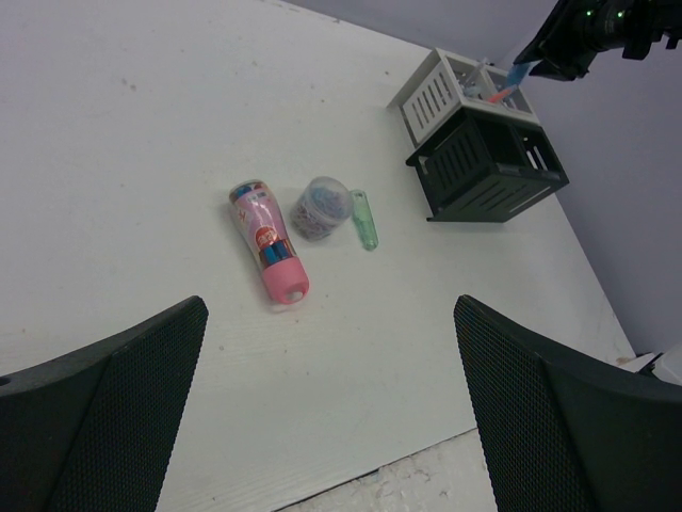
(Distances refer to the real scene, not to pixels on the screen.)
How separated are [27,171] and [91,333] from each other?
162 mm

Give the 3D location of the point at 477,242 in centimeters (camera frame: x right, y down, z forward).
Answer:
(20.9, -2.6, 66.4)

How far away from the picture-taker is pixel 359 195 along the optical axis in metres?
0.571

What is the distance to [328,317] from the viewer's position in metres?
0.466

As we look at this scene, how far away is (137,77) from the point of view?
0.473 metres

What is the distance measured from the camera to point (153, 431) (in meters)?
0.111

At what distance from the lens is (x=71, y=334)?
33.5 centimetres

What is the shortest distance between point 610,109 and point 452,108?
45.4 cm

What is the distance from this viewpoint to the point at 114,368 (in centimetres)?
9.3

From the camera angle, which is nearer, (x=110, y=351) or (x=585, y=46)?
(x=110, y=351)

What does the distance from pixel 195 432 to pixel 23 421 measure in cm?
31.8

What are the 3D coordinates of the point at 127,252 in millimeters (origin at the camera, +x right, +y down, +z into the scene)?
(-206, -6, 385)

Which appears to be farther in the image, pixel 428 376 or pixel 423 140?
pixel 423 140

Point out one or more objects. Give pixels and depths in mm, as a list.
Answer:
- pot [321, 207]: 464 mm
- pink marker [269, 253]: 423 mm
- green marker [366, 219]: 556 mm

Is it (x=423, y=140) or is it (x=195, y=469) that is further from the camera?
(x=423, y=140)

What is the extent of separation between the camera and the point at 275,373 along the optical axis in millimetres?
407

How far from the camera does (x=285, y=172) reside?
1.721 ft

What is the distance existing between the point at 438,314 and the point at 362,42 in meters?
0.513
